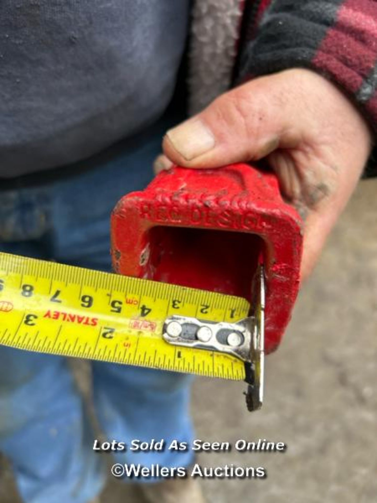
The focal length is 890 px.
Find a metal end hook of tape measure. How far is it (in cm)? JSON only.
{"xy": [228, 340], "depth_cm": 30.9}
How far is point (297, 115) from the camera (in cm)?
31.2
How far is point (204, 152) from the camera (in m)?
0.307
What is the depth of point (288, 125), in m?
0.313
